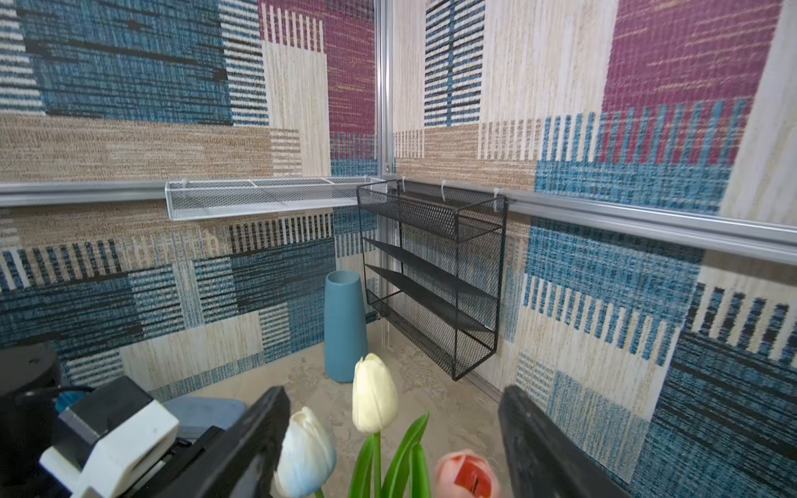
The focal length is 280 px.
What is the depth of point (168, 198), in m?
0.464
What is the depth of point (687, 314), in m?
0.355
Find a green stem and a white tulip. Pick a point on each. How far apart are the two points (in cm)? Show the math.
Green stem: pixel (377, 436), depth ≈ 20.2 cm
White tulip: pixel (375, 396), depth ≈ 19.0 cm
Gap across the image ≈ 3.3 cm
Depth gap = 20.2 - 19.0 = 1.2 cm
Straight-line distance = sqrt(gap across the image^2 + depth gap^2) = sqrt(3.3^2 + 1.2^2) = 3.5 cm
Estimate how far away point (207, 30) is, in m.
0.518
